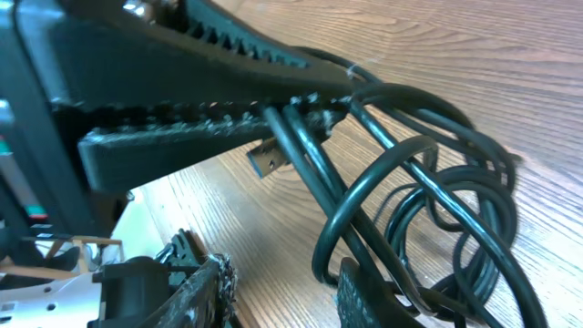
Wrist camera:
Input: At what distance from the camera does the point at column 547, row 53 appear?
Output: about 32.8 centimeters
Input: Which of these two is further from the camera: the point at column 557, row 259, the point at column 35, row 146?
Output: the point at column 557, row 259
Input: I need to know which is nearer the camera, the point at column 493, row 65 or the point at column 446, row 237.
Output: the point at column 446, row 237
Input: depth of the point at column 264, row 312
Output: about 37.9 centimeters
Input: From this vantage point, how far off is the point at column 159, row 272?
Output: about 32.5 centimeters
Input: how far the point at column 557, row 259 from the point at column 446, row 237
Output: about 8.6 centimeters
